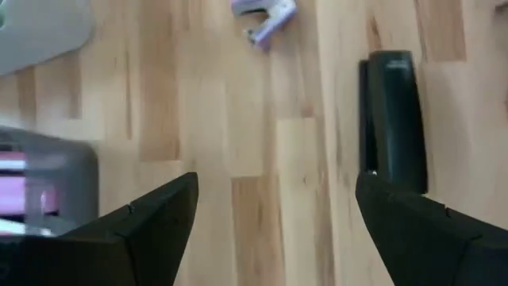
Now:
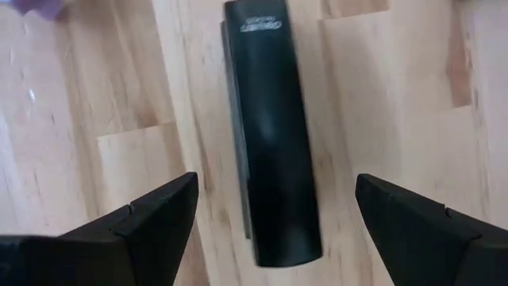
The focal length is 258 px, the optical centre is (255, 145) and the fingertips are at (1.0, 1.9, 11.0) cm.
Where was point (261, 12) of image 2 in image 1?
[397, 57]
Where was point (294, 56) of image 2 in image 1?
[415, 85]
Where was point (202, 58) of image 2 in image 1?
[344, 80]
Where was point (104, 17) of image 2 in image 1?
[290, 51]
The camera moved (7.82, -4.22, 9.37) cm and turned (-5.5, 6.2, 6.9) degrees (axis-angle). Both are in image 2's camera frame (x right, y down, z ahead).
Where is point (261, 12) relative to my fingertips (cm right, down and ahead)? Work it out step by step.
Match in image 1: (397, 57)
Lens distortion: small
Corrected for the turn = (397, 57) rotated by (5.5, -6.2, -6.9) degrees = (355, 19)
Shift in x = 355 - 261 = 94 px
Pixels from centre = 355 - 255 = 100 px
Depth = (focal length × move right - pixels from centre × move ahead) / shift = (258 × 7.82 - 100 × 9.37) / 94 = (2017.56 - 937) / 94 = 1080.56 / 94 = 11.5 cm
Right of the camera = (x - centre x) × depth / focal length = (261 - 255) × 11.5 / 258 = 0.3 cm
Down from the camera = (y - centre y) × depth / focal length = (12 - 145) × 11.5 / 258 = -5.9 cm
From the fingertips = (right, down, depth) - fingertips = (0.3, -5.9, 11.5) - (1.0, 1.9, 11.0) = (-0.7, -7.8, 0.5) cm
Between the fingers? no
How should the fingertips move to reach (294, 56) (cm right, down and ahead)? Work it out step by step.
Match in image 1: (415, 85)
Lens distortion: small
Corrected for the turn = (415, 85) rotated by (5.5, -6.2, -6.9) degrees = (373, 46)
Shift in x = 373 - 294 = 79 px
Pixels from centre = 373 - 255 = 118 px
Depth = (focal length × move right - pixels from centre × move ahead) / shift = (258 × 7.82 - 118 × 9.37) / 79 = (2017.56 - 1105.66) / 79 = 911.9 / 79 = 11.5 cm
Right of the camera = (x - centre x) × depth / focal length = (294 - 255) × 11.5 / 258 = 1.7 cm
Down from the camera = (y - centre y) × depth / focal length = (56 - 145) × 11.5 / 258 = -4.0 cm
From the fingertips = (right, down, depth) - fingertips = (1.7, -4.0, 11.5) - (1.0, 1.9, 11.0) = (0.7, -5.9, 0.5) cm
Between the fingers? no
